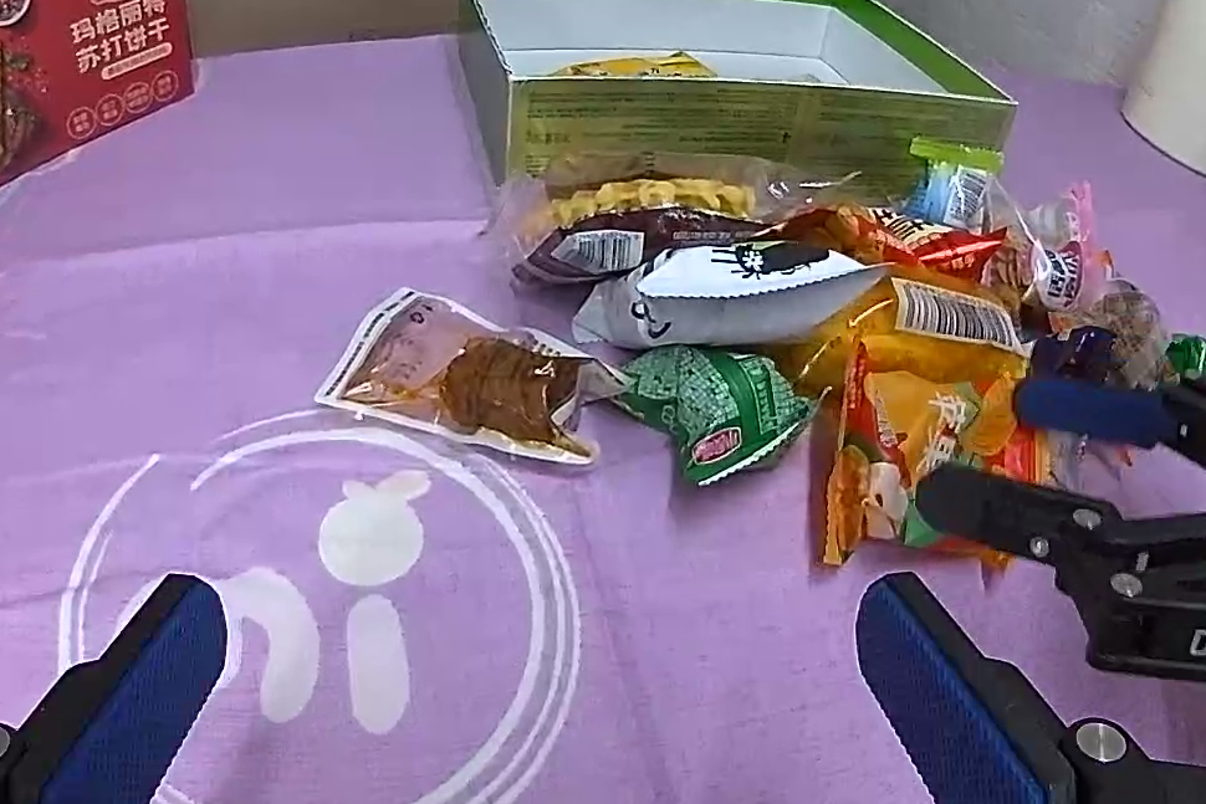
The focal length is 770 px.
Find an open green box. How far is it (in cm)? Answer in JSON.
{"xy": [739, 109], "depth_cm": 31.9}
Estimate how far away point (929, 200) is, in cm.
32.6
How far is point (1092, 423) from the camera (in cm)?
19.9
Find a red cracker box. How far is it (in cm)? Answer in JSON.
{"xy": [5, 35], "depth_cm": 31.0}
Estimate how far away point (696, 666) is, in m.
0.194
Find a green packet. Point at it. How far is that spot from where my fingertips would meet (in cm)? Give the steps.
Where the fingertips would meet: at (542, 560), depth ≈ 13.1 cm
Green packet: at (714, 408), depth ≈ 21.9 cm
Ahead = object depth - fingertip depth = 21.9 - 13.1 = 8.8 cm
Right of the fingertips ≈ 5.0 cm
Down from the fingertips ≈ -2.1 cm
Total distance = √(ahead² + right² + down²) = √(8.8² + 5.0² + (-2.1)²) = 10.3 cm
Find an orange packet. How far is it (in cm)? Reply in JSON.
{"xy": [888, 457], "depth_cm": 20.9}
